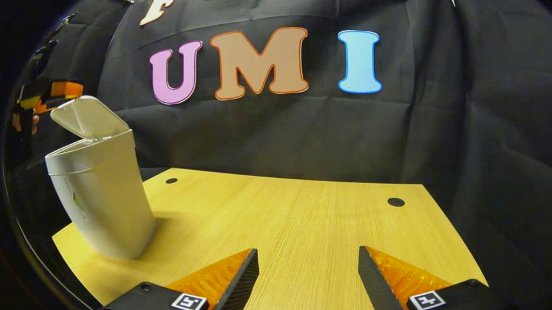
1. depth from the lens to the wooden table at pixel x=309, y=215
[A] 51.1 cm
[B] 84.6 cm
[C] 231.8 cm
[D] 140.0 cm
A
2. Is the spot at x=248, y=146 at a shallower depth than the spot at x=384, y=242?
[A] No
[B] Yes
A
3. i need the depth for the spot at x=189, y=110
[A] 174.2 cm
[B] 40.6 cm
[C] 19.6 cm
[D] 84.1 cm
D
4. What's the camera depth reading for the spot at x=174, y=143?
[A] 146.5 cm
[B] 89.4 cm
B
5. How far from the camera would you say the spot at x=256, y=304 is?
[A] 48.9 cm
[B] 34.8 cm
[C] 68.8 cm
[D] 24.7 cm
D
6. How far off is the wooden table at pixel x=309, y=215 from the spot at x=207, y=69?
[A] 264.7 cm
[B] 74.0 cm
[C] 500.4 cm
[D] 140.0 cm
B
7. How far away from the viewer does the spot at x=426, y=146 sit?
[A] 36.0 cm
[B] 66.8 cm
B
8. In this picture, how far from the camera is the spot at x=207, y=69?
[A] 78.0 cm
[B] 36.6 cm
A
